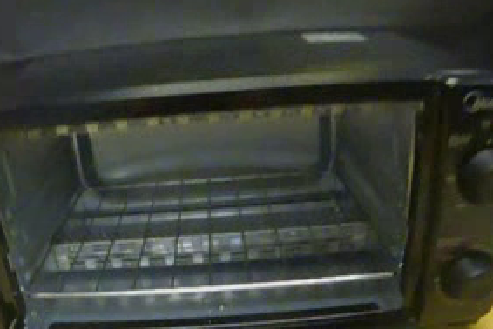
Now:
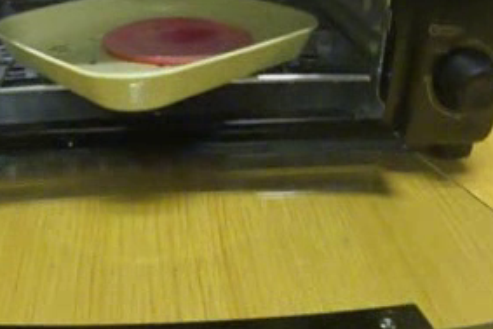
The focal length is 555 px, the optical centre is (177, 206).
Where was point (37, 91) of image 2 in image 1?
[128, 294]
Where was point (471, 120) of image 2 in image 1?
[473, 305]
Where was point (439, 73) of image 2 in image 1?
[447, 275]
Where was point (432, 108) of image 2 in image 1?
[441, 300]
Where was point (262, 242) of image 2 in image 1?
out of view
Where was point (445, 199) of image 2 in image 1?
out of view
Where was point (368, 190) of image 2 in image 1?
out of view
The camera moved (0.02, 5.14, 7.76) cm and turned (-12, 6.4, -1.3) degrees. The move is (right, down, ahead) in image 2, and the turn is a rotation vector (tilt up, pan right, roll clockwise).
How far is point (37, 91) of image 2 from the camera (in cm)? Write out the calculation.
Match in image 1: (128, 294)
Lens distortion: too large to triangulate
Depth by eye ~ 24.6 cm
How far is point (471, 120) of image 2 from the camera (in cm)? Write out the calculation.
Match in image 1: (473, 305)
Lens distortion: too large to triangulate
Depth by eye ~ 23.5 cm
